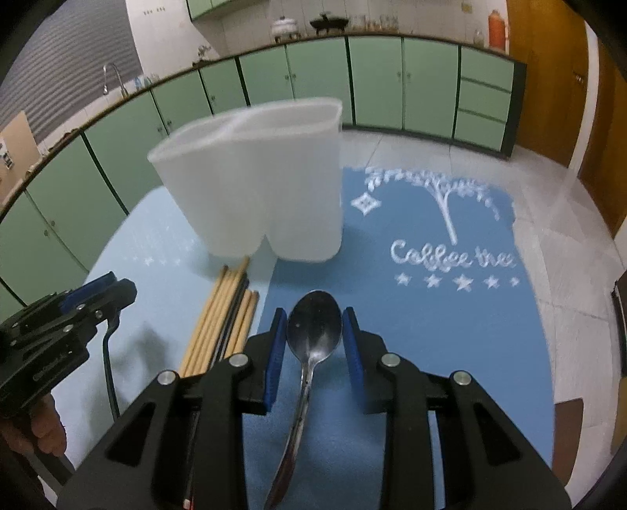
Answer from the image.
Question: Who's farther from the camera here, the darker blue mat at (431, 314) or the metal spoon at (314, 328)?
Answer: darker blue mat

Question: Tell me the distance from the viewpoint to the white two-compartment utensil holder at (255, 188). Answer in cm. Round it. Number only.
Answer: 16

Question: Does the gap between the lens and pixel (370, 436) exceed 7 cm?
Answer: yes

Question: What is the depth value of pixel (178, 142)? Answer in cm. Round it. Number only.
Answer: 18

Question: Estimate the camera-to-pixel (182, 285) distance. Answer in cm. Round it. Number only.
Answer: 22

